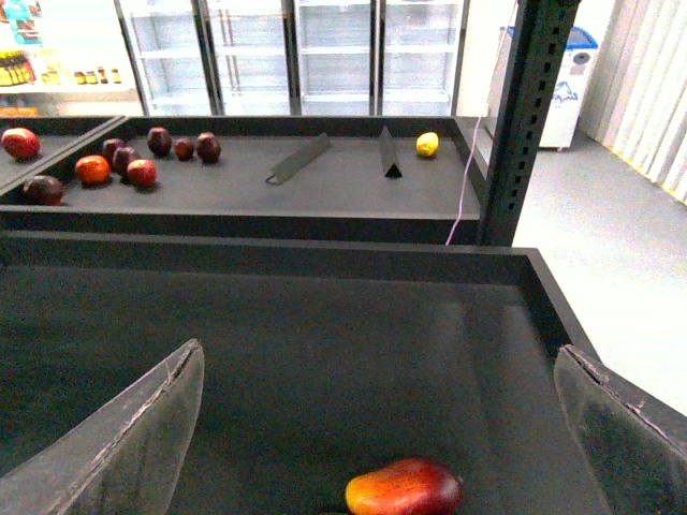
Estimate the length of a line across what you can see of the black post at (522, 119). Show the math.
Actual size ~ 7.2 cm
Opposite edges: (499, 113), (544, 126)
Apparent size = sqrt((544 - 499)**2 + (126 - 113)**2) = 47 px
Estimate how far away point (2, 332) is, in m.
0.699
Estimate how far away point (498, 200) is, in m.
0.756
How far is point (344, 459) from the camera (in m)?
0.500
